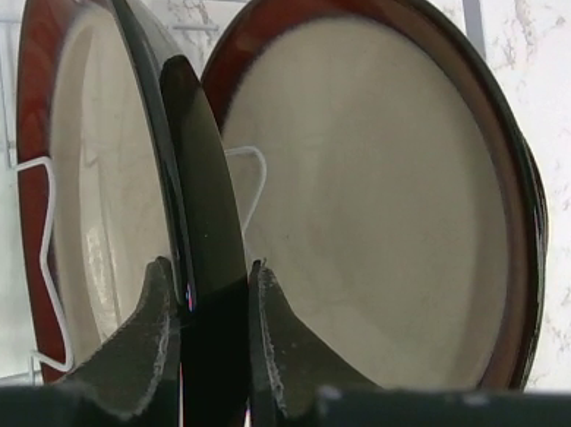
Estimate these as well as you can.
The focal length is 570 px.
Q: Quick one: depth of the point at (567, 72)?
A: 0.510 m
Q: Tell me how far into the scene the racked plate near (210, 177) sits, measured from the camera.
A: 0.128 m
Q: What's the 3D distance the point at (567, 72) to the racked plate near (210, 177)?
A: 0.474 m
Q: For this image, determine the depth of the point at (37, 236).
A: 0.260 m
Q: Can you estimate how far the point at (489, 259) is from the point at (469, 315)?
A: 0.019 m
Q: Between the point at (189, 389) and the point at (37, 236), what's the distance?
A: 0.184 m
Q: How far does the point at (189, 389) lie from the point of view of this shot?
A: 0.106 m
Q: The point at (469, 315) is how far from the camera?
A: 0.180 m
